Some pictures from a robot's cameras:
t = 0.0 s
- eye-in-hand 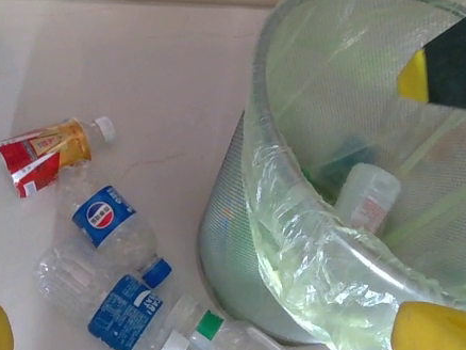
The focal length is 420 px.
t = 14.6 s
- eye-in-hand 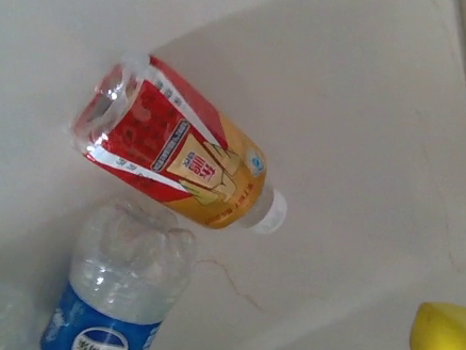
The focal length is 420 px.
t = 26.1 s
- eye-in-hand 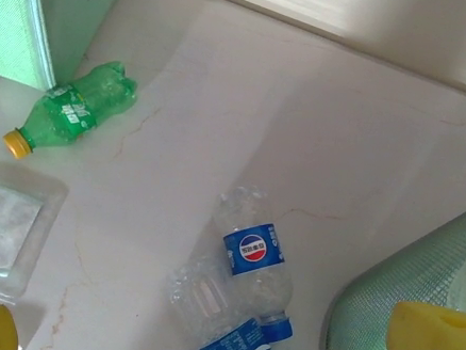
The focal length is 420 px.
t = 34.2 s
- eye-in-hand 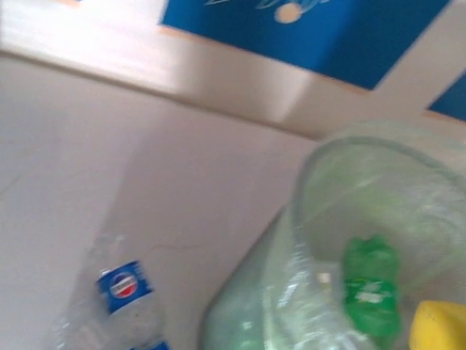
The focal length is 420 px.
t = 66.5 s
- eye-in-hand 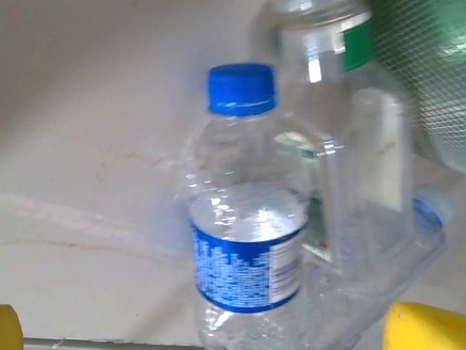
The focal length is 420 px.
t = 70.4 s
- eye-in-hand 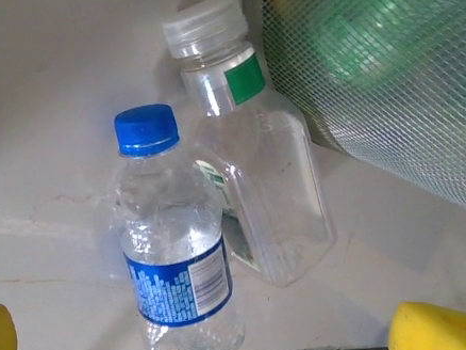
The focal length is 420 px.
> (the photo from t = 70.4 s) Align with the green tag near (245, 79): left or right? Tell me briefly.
Right, no doubt.
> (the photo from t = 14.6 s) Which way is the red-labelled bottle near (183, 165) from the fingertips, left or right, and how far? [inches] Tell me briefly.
Maybe 0.3 in to the left.
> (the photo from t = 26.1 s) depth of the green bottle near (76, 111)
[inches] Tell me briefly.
That's 18.1 in.
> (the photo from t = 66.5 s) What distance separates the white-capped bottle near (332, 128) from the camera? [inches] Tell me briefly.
8.0 in.
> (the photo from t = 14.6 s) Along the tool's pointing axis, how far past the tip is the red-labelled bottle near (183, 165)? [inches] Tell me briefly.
I'd say 4.4 in.
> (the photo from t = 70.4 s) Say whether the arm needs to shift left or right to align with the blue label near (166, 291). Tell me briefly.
Left, that's it.
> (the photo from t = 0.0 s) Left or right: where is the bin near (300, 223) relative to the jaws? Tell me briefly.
I'm going with right.
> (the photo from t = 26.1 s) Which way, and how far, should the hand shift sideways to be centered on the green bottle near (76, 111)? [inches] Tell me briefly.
Approximately 5.3 in to the left.
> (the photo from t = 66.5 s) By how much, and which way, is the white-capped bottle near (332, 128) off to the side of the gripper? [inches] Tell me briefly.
Should be 2.5 in to the right.
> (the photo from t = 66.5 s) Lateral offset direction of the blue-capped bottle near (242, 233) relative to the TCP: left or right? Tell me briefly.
Right, I think.
